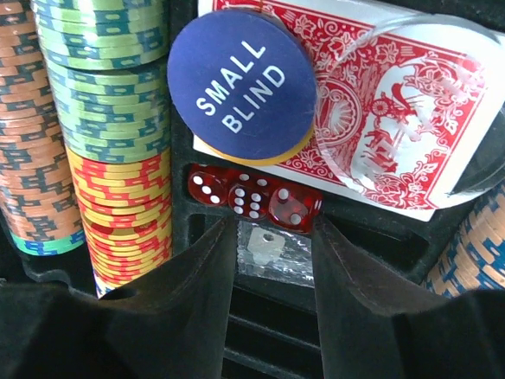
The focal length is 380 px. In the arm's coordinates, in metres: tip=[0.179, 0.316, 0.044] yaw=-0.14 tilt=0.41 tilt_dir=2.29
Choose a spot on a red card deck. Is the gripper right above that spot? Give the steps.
Red card deck: at (394, 137)
Going straight down, the gripper lands at: (274, 219)
Offset right in the image ≈ 0.039 m
Offset up in the image ≈ 0.047 m
Image right, in the arm's axes = (cos(yaw), sin(yaw)) = (cos(-0.14), sin(-0.14)) = (0.990, -0.140)
Image up, in the arm's axes = (-sin(yaw), cos(yaw)) = (0.140, 0.990)
Move = offset right * image right + offset up * image up = 0.039 * (0.990, -0.140) + 0.047 * (0.140, 0.990) = (0.045, 0.041) m
Goal = tip + move = (0.179, 0.316) + (0.045, 0.041) = (0.224, 0.357) m
Length of the move = sqrt(0.045^2 + 0.041^2) = 0.061 m
Lined up (within 0.02 m)? 0.061 >= 0.02, so no
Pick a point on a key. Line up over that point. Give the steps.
Key: at (269, 249)
Going straight down, the gripper lands at: (274, 219)
Offset right in the image ≈ -0.009 m
Offset up in the image ≈ -0.038 m
Image right, in the arm's axes = (cos(yaw), sin(yaw)) = (cos(-0.14), sin(-0.14)) = (0.990, -0.140)
Image up, in the arm's axes = (-sin(yaw), cos(yaw)) = (0.140, 0.990)
Move = offset right * image right + offset up * image up = -0.009 * (0.990, -0.140) + (-0.038) * (0.140, 0.990) = (-0.014, -0.036) m
Goal = tip + move = (0.179, 0.316) + (-0.014, -0.036) = (0.165, 0.280) m
Length of the move = sqrt((-0.014)^2 + (-0.036)^2) = 0.039 m
Already lined up (within 0.02 m)? 0.039 >= 0.02, so no
